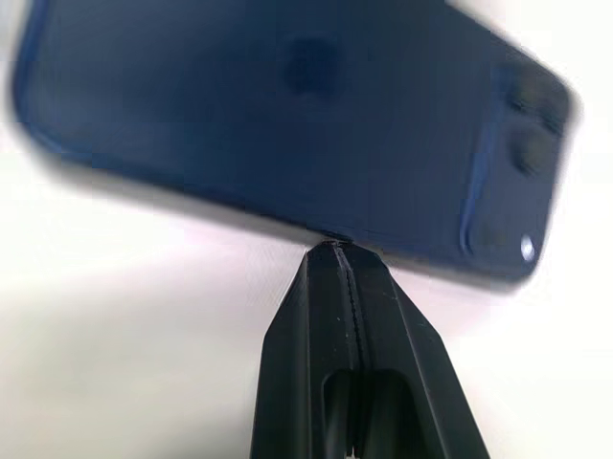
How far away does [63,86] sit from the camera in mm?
73

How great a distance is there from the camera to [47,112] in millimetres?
72

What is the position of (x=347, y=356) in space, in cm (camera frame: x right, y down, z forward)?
(0.7, 1.9, 5.7)

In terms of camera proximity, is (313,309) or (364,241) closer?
(313,309)

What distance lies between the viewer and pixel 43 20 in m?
0.070

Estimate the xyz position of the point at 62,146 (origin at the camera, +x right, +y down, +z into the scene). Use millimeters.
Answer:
(-47, -16, 73)

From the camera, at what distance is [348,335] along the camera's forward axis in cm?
6.0

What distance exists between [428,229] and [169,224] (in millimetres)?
66

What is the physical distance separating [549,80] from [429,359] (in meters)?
0.116

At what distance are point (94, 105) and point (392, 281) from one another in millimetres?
69

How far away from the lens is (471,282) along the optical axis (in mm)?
117

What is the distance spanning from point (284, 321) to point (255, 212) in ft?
0.098

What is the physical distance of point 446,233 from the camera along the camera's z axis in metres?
0.104

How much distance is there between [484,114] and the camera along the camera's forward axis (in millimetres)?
112

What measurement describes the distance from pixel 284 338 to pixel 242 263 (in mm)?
37

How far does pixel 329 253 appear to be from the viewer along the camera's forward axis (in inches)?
3.09

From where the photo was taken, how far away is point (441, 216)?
4.04 inches

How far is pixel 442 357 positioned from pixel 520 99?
97mm

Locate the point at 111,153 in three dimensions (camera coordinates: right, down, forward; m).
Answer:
(-0.038, -0.015, 0.076)

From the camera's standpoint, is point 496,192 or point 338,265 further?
point 496,192

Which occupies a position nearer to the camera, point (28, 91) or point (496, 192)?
point (28, 91)
